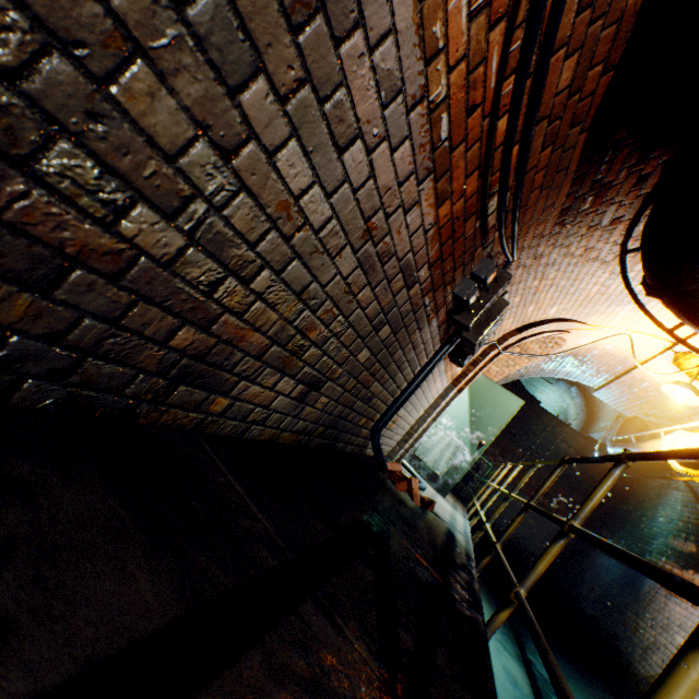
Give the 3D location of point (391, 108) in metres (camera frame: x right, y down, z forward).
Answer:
(0.13, -0.72, 1.04)

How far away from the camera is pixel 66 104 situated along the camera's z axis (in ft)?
1.84

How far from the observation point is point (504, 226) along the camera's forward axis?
2.05 meters

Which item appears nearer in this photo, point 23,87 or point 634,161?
point 23,87

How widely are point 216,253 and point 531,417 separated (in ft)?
43.2

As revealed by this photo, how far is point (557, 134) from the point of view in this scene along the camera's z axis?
1844mm

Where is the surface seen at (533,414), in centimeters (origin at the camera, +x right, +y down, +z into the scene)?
(634, 224, 1204)

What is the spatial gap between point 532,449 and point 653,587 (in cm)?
542

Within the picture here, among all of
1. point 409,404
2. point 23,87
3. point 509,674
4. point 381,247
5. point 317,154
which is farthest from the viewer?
point 509,674

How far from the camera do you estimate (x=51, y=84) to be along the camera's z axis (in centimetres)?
54

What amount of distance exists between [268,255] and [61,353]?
1.87 ft

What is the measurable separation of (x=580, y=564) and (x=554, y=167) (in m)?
11.2

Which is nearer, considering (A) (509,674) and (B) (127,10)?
(B) (127,10)

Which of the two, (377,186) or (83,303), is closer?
(83,303)

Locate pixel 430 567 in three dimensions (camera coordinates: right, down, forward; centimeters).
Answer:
(49, 130, 209)

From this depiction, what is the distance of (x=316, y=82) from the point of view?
83 centimetres

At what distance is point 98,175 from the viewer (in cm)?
65

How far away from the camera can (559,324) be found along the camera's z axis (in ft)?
16.1

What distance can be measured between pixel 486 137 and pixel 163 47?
1323 millimetres

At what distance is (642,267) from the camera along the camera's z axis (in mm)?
2668

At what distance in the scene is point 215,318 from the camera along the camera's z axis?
3.49ft

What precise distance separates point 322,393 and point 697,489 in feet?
26.6

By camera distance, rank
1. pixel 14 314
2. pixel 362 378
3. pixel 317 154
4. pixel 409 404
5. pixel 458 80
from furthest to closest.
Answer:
pixel 409 404
pixel 362 378
pixel 458 80
pixel 317 154
pixel 14 314
